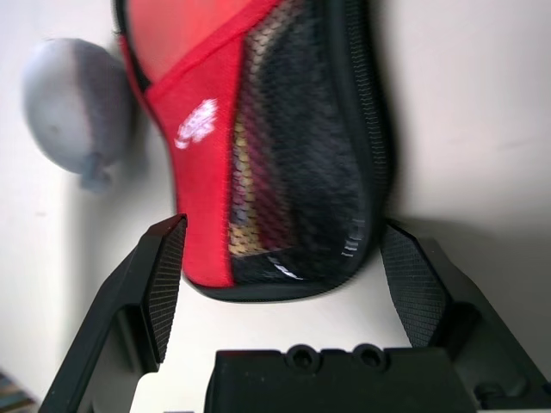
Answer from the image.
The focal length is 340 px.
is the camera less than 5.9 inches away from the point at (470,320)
Yes.
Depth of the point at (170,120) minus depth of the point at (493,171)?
Approximately 3.6 inches.
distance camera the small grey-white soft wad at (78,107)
Approximately 8.7 inches.
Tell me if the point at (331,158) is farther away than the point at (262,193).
No.
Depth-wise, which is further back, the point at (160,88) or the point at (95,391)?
The point at (160,88).
